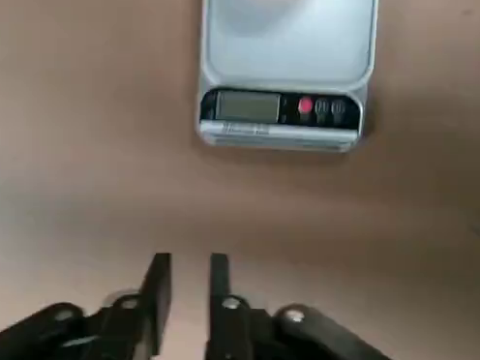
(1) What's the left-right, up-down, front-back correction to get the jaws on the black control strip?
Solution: right: 6.4cm; up: 6.6cm; forward: 18.7cm
